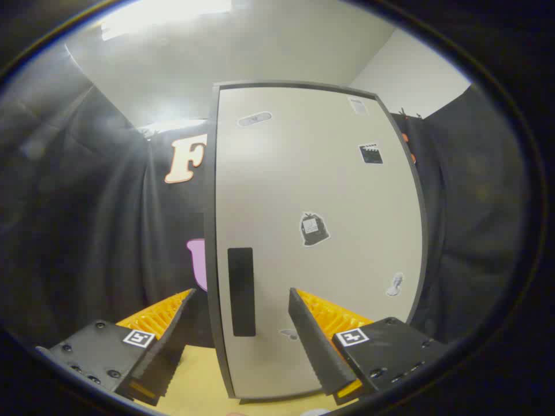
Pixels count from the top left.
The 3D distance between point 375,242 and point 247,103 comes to 13in.
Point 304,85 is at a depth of 12in.
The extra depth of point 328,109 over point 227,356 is 5in.
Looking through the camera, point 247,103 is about 11in away.
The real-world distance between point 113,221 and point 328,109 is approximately 35in.
